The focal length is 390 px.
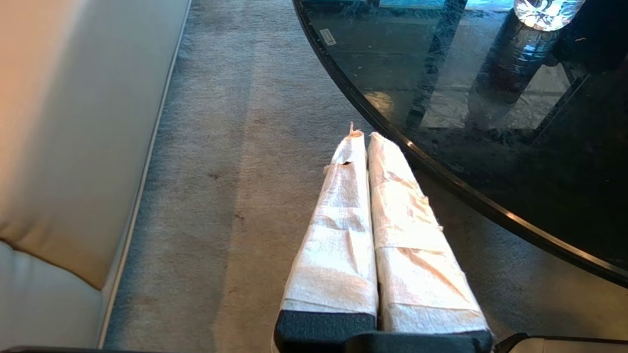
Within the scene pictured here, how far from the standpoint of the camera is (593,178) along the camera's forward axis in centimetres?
32.2

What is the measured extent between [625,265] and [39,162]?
516mm

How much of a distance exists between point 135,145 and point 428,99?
0.43 m

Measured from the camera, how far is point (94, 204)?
479 millimetres

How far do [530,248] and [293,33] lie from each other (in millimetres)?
759

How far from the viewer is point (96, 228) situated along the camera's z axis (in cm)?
49.0

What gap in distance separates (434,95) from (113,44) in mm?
416

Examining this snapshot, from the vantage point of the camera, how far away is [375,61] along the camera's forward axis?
0.39 meters

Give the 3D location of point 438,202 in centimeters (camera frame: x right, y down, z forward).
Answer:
(25.5, 5.4, 79.0)

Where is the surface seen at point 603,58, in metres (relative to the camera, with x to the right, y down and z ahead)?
(0.306, -0.125, 0.396)

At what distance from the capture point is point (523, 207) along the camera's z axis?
1.008 feet

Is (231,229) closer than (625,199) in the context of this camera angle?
No

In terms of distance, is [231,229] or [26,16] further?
[231,229]

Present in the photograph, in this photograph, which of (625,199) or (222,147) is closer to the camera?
(625,199)

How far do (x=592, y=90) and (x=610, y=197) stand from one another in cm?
12.3

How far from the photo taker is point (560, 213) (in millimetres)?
305

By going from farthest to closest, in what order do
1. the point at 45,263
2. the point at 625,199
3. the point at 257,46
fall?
the point at 257,46, the point at 45,263, the point at 625,199

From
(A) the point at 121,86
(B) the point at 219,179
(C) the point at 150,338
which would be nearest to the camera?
(A) the point at 121,86

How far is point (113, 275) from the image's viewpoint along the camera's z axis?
557 millimetres

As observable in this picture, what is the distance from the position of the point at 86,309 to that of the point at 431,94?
1.547ft

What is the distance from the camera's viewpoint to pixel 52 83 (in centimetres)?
40.8

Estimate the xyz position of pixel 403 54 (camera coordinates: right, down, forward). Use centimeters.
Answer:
(9.2, -12.7, 39.8)

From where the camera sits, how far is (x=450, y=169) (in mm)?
325
